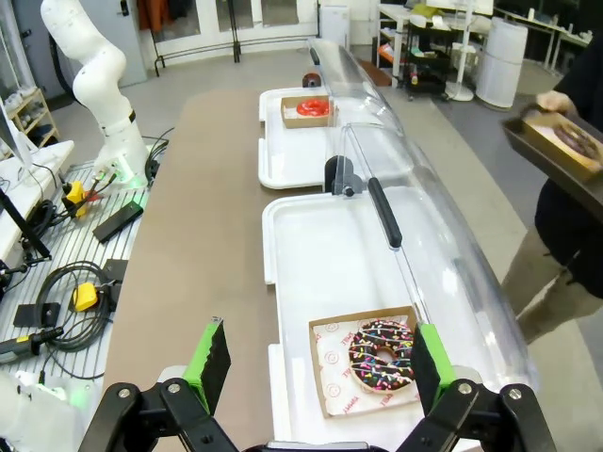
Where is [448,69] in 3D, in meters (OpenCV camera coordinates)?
(1.382, -1.550, 2.769)

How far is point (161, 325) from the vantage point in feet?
1.544

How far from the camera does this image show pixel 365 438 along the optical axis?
345mm

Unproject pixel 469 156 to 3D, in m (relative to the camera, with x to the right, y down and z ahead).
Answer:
(1.206, -0.549, 2.214)

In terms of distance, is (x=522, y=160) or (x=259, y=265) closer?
(x=259, y=265)

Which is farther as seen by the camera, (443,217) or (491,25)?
(491,25)

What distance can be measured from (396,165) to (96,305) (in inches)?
26.18

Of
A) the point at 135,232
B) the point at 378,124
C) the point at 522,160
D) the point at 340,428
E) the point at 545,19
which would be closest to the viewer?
the point at 340,428

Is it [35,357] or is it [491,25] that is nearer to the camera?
[35,357]

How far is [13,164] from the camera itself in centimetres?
103.6

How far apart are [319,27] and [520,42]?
2293 millimetres

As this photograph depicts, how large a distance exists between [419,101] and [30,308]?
10.190ft

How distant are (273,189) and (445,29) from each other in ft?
9.196

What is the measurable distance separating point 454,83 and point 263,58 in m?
2.196

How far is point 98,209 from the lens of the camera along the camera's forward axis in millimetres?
883

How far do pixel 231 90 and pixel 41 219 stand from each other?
73.3 cm

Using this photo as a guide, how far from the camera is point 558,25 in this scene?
120.37 inches

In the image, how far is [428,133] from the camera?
2429 millimetres

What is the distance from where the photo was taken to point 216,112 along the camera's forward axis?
0.926m

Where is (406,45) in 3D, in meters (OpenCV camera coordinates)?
(0.952, -1.703, 2.682)

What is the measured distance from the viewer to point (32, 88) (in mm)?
2440

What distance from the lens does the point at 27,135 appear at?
2581mm

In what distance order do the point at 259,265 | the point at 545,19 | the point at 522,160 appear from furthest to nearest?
the point at 545,19, the point at 522,160, the point at 259,265
